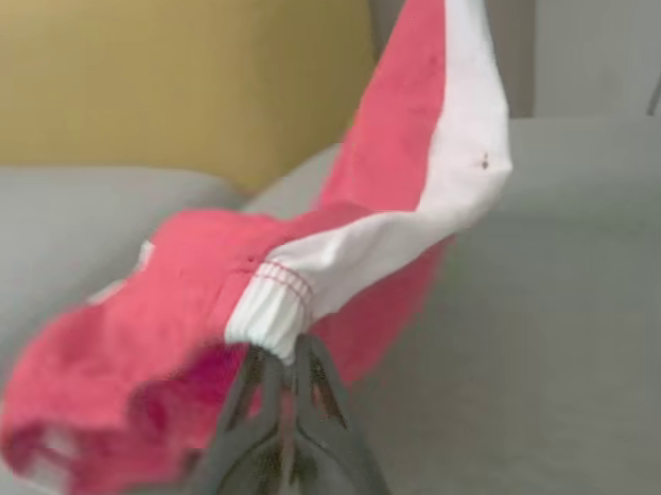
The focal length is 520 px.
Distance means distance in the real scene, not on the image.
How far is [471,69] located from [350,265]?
5.45 inches

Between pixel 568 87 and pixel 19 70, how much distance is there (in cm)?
101.6

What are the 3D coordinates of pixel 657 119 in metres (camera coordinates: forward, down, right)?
(0.501, -0.114, 0.293)

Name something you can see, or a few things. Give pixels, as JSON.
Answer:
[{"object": "garment", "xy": [137, 373]}]

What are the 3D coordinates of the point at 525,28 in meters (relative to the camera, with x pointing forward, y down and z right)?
(0.969, -0.376, 0.335)

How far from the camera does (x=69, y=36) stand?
2.653 ft

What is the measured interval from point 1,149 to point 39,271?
74.7 cm

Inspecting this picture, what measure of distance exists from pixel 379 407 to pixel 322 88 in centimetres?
60.5

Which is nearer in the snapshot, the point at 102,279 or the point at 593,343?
the point at 593,343

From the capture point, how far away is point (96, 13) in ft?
2.489

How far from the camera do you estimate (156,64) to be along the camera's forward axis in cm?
74.1

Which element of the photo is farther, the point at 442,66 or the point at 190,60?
the point at 190,60

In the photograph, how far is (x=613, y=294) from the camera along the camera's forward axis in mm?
277

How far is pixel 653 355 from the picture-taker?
9.32 inches

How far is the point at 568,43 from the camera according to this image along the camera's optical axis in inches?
40.35

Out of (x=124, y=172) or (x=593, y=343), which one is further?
(x=124, y=172)

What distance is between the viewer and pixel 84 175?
78.4 centimetres

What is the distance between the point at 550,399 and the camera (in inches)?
8.63
